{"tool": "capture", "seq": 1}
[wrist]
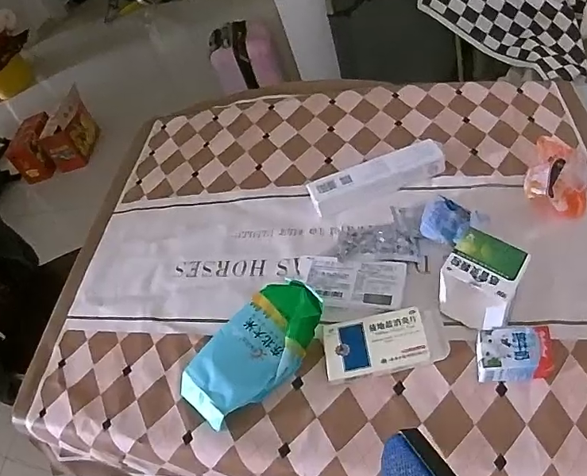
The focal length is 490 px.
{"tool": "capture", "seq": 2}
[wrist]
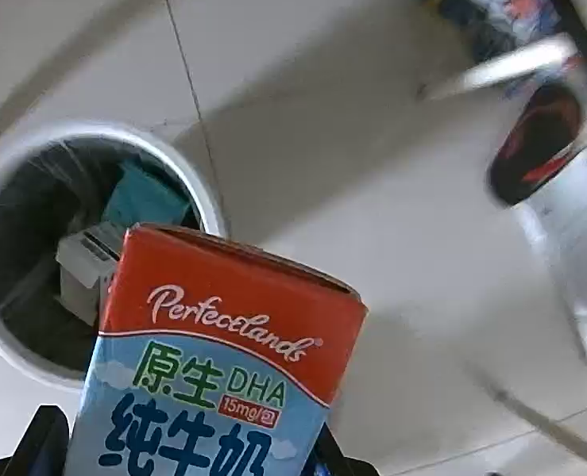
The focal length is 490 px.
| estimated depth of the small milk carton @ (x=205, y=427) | 89 mm |
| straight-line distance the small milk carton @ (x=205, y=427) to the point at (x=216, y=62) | 669 mm |
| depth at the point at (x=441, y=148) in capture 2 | 721 mm |
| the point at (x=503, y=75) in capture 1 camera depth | 1329 mm |
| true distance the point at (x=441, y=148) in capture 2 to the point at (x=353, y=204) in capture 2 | 167 mm |
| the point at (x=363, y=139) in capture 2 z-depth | 708 mm |
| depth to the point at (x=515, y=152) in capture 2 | 720 mm |
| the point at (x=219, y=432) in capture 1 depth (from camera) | 545 mm |
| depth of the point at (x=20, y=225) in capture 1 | 2258 mm |
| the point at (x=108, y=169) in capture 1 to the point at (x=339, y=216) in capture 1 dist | 1916 mm |
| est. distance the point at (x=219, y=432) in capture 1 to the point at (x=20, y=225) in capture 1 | 2185 mm |
